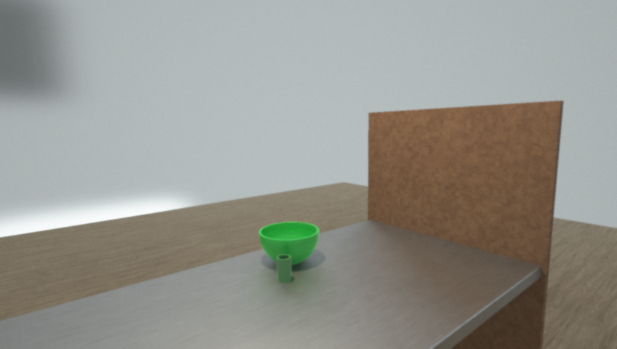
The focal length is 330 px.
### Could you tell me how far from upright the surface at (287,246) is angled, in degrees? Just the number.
4

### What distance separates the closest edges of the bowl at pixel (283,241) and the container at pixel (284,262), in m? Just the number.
0.020

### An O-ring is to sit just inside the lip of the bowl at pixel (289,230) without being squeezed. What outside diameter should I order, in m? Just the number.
0.142

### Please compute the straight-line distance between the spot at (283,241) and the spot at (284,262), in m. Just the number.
0.059

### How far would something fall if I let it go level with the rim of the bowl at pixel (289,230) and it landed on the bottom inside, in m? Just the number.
0.077

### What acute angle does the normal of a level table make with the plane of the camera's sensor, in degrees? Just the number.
8

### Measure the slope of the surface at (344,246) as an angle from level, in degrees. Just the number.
0

